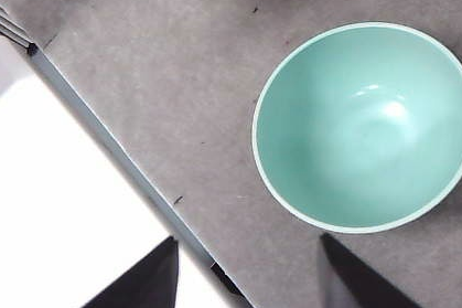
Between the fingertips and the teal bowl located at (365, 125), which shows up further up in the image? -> In the image, the teal bowl located at (365, 125) appears further up.
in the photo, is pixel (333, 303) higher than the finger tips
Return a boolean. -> False.
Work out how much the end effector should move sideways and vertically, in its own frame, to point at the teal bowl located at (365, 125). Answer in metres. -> It's 0.076 m right and 0.039 m down.
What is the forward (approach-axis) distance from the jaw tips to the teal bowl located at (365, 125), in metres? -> The teal bowl: 0.193 m.
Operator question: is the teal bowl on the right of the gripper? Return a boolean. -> true
